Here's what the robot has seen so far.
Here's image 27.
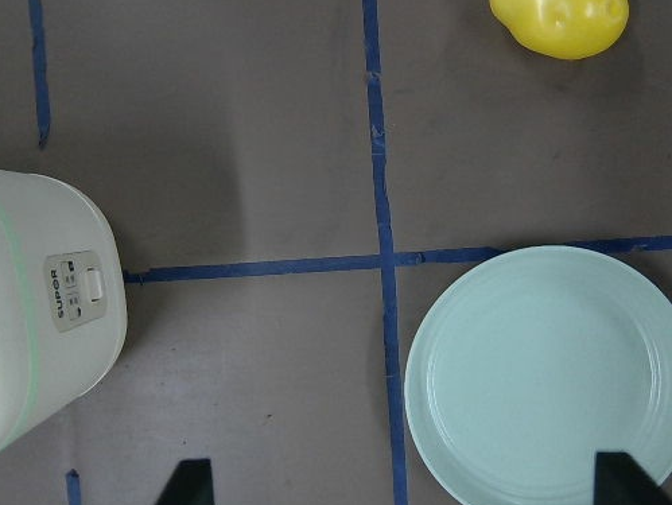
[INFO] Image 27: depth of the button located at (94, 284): 39.5 centimetres
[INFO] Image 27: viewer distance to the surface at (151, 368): 47.7 centimetres
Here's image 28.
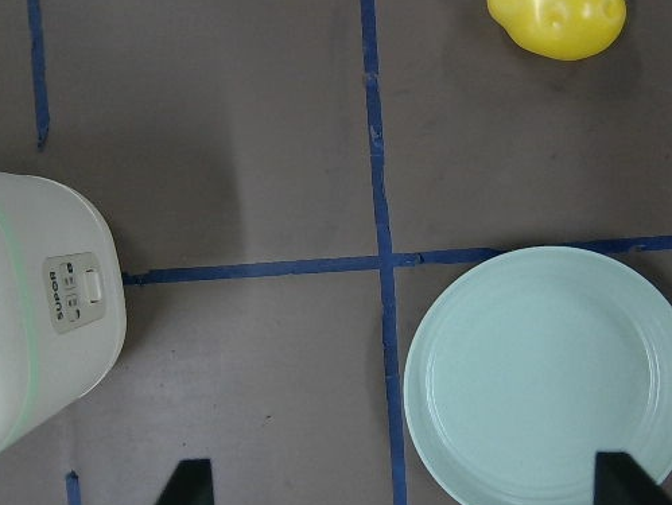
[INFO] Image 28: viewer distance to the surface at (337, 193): 45.9 centimetres
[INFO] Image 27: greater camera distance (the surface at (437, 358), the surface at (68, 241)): the surface at (437, 358)
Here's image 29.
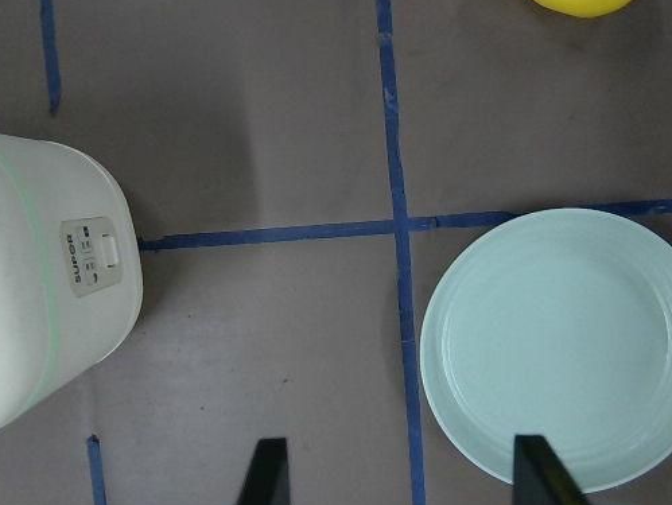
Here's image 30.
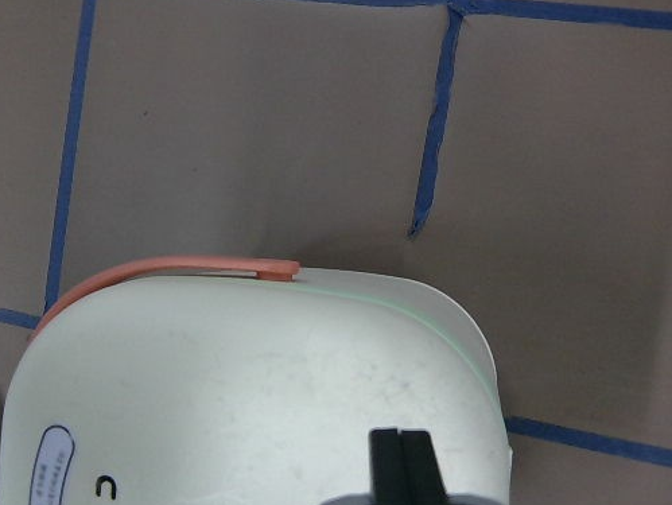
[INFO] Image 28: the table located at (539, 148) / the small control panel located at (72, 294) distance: 32.4 centimetres
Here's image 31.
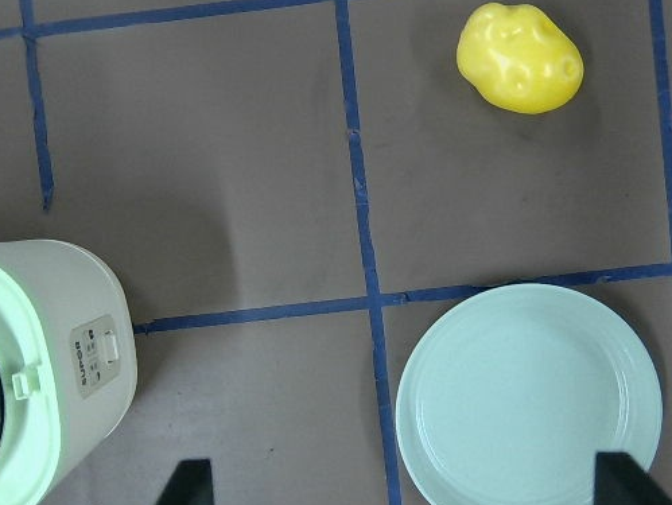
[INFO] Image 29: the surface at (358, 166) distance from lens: 45.3 centimetres
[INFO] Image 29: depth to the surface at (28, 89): 46.8 centimetres
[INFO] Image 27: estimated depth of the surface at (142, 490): 48.4 centimetres
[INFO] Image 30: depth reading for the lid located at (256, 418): 20.4 centimetres
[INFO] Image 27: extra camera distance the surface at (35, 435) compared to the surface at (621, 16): 9.0 centimetres
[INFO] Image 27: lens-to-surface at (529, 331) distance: 44.8 centimetres
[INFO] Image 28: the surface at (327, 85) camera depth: 45.4 centimetres
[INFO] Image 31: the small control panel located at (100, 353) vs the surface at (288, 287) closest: the small control panel located at (100, 353)
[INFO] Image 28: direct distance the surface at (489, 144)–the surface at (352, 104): 10.4 centimetres
